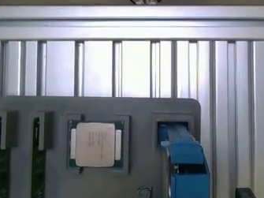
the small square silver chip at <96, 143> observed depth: 30.3 centimetres
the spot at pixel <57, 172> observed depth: 32.2 centimetres
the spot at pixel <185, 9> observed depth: 31.5 centimetres
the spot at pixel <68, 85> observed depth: 33.0 centimetres
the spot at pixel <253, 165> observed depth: 31.0 centimetres
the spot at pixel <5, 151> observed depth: 31.6 centimetres
